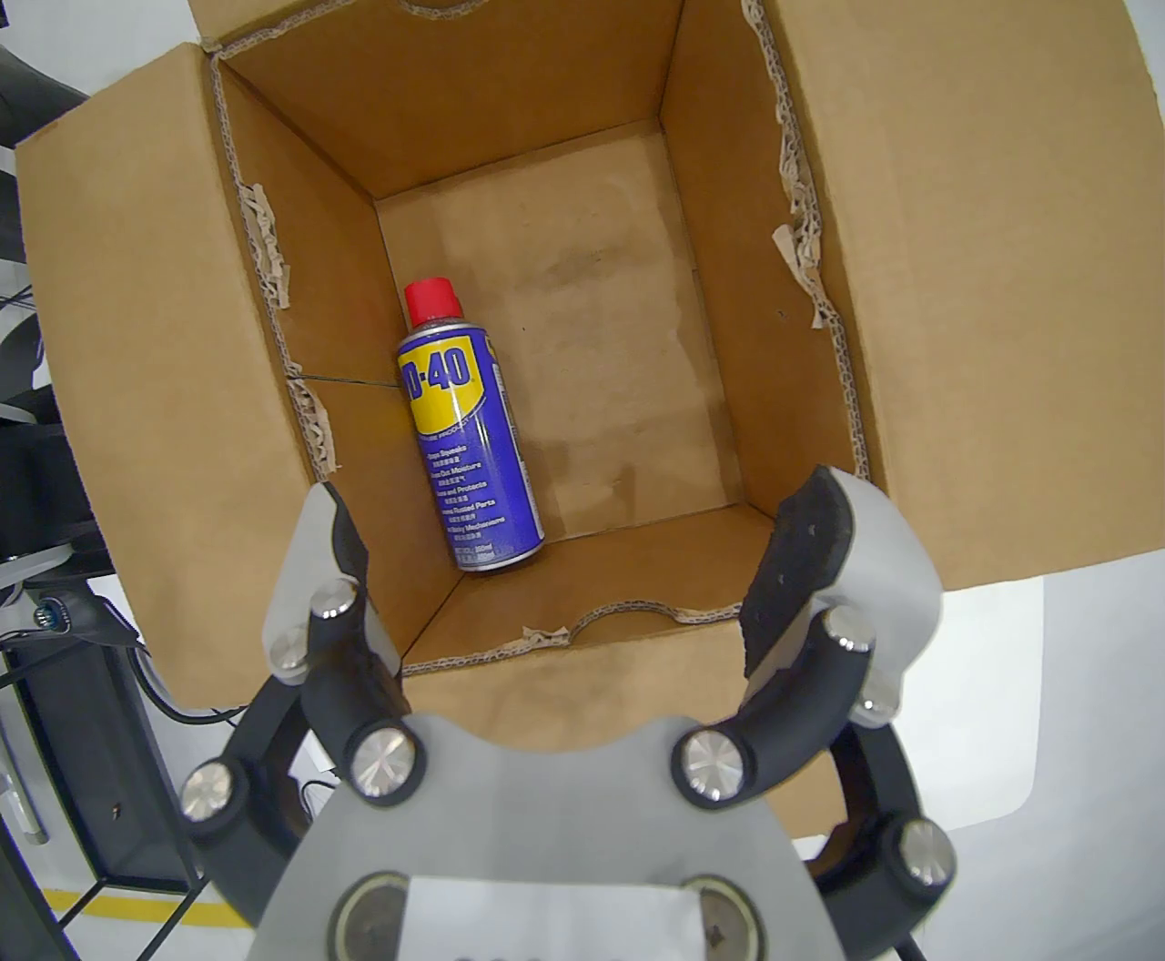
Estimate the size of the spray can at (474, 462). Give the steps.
Physical size ≈ 19.3 cm
Endpoints: (424, 279), (503, 568)
Apparent size = √((503 - 424)² + (568 - 279)²) = 300 px
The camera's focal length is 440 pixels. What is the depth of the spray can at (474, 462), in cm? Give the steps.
Distance = focal length × physical size / apparent size = 440 × 19.3 / 300 = 28.3 cm
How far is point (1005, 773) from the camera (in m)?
0.34
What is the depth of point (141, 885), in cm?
88.2
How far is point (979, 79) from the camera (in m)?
0.13
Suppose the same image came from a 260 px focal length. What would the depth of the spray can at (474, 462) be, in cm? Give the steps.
Distance = focal length × physical size / apparent size = 260 × 19.3 / 300 = 16.7 cm
